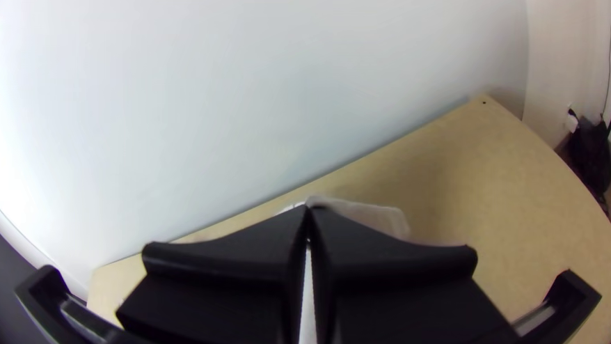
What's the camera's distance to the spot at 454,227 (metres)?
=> Depth: 0.235 metres.
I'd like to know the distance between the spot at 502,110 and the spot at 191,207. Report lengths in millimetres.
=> Around 590 millimetres, point to point.
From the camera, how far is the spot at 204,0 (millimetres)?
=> Close to 215 millimetres.
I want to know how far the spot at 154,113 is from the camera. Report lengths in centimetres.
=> Estimated at 29.5 centimetres.
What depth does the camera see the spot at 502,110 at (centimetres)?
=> Looks like 28.5 centimetres.
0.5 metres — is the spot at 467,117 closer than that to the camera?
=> yep
